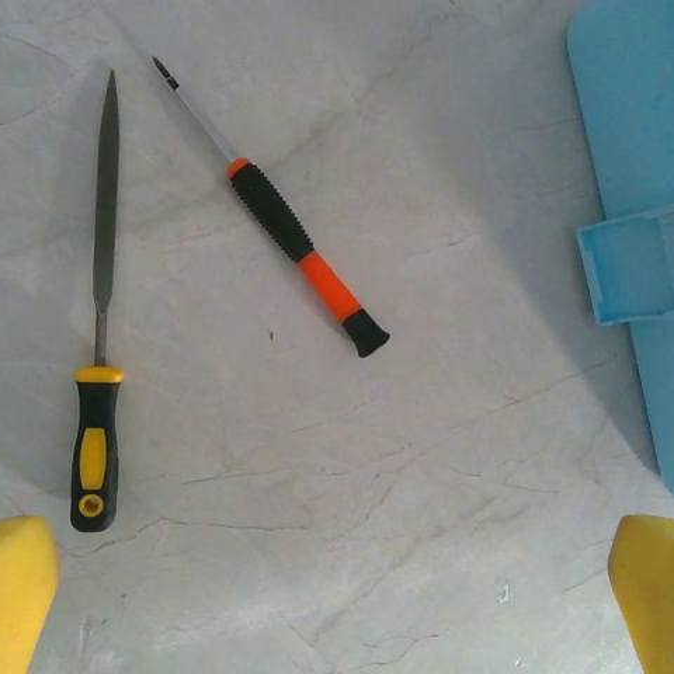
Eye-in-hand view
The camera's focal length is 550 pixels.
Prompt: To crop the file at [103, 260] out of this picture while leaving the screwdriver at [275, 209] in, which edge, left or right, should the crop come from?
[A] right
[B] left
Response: B

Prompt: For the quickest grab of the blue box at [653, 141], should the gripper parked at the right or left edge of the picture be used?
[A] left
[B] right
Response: B

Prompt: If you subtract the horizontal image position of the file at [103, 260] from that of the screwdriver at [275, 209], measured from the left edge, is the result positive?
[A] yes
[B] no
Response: A

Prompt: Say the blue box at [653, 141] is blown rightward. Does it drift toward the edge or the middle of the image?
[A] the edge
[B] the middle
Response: A

